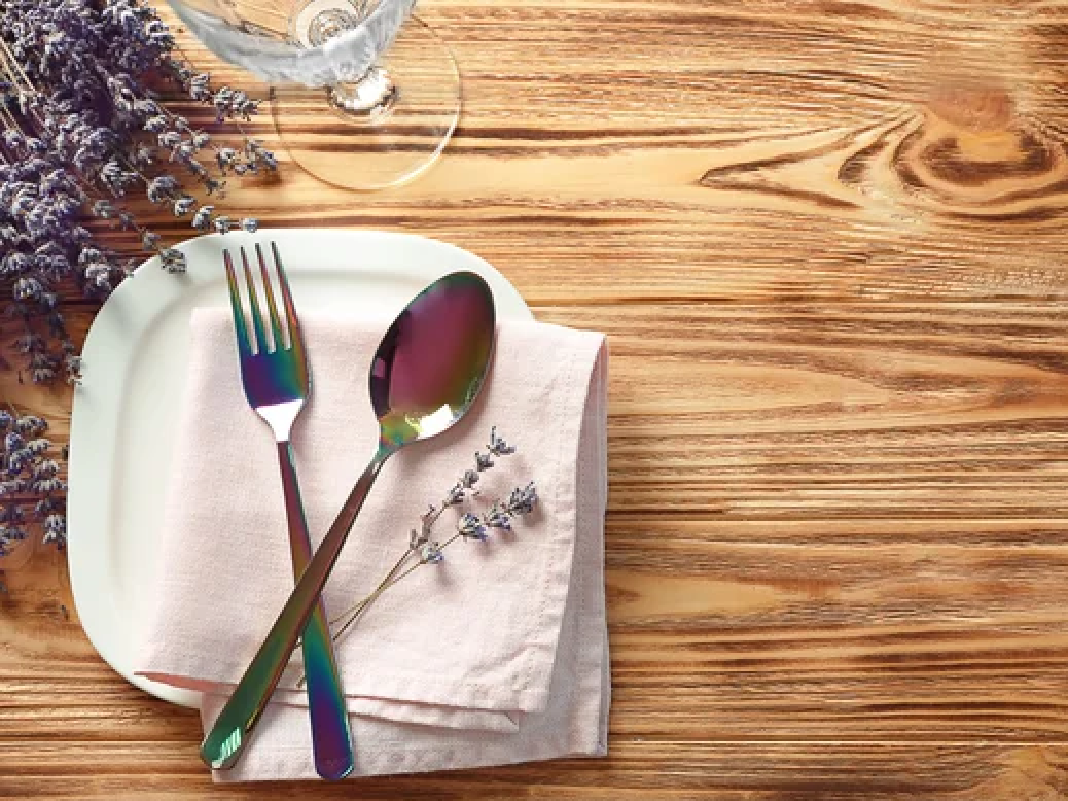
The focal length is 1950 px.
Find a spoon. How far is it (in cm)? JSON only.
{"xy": [406, 412], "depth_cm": 72.9}
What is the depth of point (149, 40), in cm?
75.1
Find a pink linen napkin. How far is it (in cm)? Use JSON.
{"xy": [443, 618], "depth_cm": 72.4}
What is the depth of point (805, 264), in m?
0.779
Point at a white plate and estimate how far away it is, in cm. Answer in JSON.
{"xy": [155, 390], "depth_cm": 75.5}
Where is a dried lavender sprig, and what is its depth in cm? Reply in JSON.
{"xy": [461, 528], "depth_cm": 71.9}
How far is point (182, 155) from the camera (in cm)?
75.5
